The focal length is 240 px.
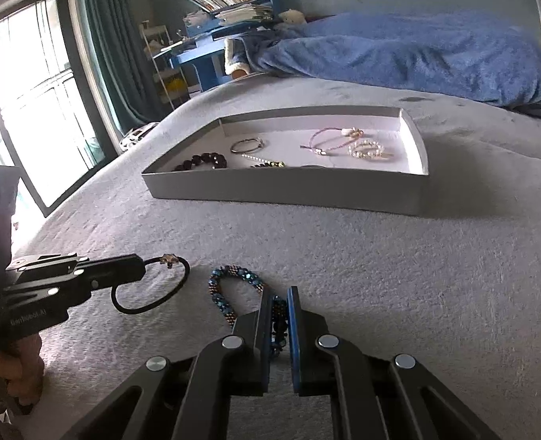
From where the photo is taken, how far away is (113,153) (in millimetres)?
1784

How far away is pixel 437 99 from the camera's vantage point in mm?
461

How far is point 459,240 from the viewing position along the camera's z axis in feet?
0.46

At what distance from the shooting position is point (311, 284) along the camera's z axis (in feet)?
0.47

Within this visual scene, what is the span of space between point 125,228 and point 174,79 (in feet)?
7.12

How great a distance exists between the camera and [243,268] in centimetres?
15.9

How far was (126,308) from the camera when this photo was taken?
0.15 m

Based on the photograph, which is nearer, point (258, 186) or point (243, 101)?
point (258, 186)

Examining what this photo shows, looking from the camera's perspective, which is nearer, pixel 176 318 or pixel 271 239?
pixel 176 318

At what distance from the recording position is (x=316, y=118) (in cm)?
32.7

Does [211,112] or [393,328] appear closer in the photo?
[393,328]

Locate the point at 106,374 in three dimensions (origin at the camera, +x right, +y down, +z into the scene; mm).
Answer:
(-110, 99, 109)

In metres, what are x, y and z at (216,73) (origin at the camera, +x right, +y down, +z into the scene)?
(-0.460, -1.238, 1.749)

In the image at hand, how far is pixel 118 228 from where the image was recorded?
24.6cm

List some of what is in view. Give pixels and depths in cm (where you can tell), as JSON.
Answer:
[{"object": "black cord bracelet", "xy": [154, 299]}, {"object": "blue desk", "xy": [205, 51], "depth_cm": 127.6}, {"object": "grey shallow box", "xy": [280, 192], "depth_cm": 20.1}]

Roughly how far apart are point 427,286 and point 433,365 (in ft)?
0.17

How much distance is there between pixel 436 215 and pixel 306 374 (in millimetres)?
166

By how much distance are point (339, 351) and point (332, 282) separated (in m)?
0.07
